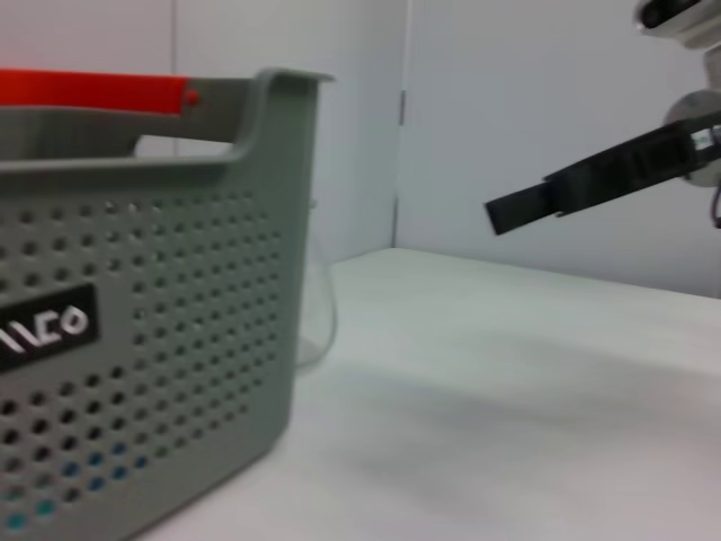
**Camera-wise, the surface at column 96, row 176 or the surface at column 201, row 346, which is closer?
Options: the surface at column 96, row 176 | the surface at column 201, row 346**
the surface at column 96, row 176

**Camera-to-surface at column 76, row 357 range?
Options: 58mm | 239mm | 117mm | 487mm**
239mm

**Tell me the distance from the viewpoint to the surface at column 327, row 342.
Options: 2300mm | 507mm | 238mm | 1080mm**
507mm

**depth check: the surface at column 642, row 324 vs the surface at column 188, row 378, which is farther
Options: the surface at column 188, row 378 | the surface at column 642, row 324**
the surface at column 642, row 324

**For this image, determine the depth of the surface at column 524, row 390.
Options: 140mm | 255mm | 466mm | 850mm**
466mm

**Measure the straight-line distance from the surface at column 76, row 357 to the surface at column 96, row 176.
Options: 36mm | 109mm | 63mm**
63mm

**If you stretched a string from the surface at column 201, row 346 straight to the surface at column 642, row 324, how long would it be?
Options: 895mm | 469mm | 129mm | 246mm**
469mm

